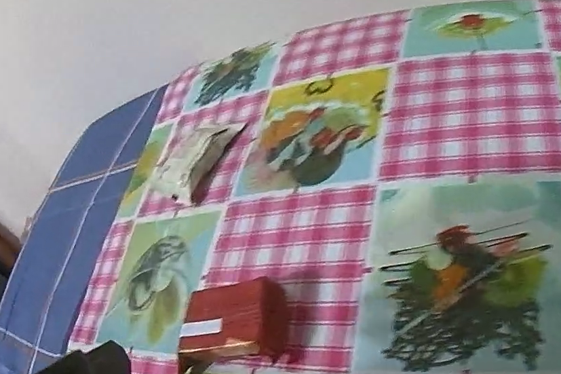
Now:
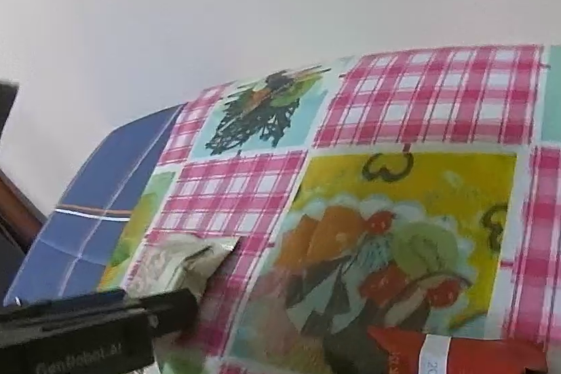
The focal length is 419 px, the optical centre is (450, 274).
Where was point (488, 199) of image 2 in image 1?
[375, 90]
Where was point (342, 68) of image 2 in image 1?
[284, 40]
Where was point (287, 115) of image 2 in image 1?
[252, 73]
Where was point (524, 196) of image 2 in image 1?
[394, 85]
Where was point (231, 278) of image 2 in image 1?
[230, 161]
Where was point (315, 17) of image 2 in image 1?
[263, 10]
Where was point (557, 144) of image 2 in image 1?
[413, 58]
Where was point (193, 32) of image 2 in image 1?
[172, 29]
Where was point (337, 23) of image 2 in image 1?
[278, 12]
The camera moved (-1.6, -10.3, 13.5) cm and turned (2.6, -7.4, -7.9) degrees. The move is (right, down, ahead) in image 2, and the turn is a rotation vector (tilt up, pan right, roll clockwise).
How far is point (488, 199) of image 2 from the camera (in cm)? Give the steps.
Same point in image 1: (375, 90)
Lens distortion: too large to triangulate
Depth ≈ 17.9 cm
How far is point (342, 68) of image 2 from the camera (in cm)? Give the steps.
Same point in image 1: (284, 40)
Lens distortion: too large to triangulate
Depth ≈ 25.3 cm
